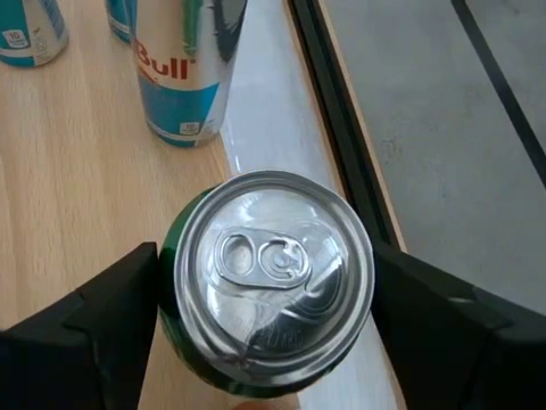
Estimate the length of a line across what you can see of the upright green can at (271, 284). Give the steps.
True span ≈ 5.6 cm
Edges: (161, 282), (374, 287)
Span in pixels = √((374 - 161)² + (287 - 282)²) = 213 px
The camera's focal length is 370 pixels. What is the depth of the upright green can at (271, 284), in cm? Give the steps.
Depth = focal length × true span / span in pixels = 370 × 5.6 / 213 = 9.7 cm
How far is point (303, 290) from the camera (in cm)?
9.5
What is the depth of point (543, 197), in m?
1.23
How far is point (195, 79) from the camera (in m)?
0.17
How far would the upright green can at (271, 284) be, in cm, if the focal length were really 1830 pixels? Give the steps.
Depth = focal length × true span / span in pixels = 1830 × 5.6 / 213 = 48.1 cm
